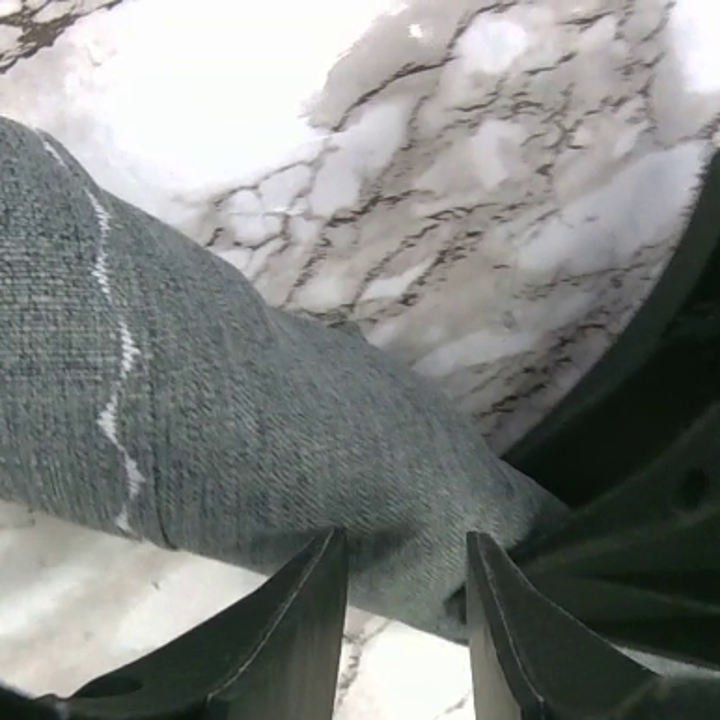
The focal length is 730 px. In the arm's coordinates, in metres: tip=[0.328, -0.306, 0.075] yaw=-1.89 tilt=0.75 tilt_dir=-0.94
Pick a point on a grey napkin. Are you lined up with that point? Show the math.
Grey napkin: at (109, 377)
Where the gripper would land, going straight down: (382, 531)
Error right in the picture ≈ -0.051 m
Error up in the picture ≈ 0.039 m
Picture right, in the arm's axes = (cos(yaw), sin(yaw)) = (cos(-1.89), sin(-1.89)) = (-0.314, -0.949)
Picture up, in the arm's axes = (-sin(yaw), cos(yaw)) = (0.949, -0.314)
Move = error right · picture right + error up · picture up = -0.051 · (-0.314, -0.949) + 0.039 · (0.949, -0.314) = (0.053, 0.036) m
Goal = tip + move = (0.328, -0.306) + (0.053, 0.036) = (0.381, -0.270) m
Distance to move = √(0.053² + 0.036²) = 0.064 m
Lined up (within 0.02 m)? 0.064 ≥ 0.02, so no
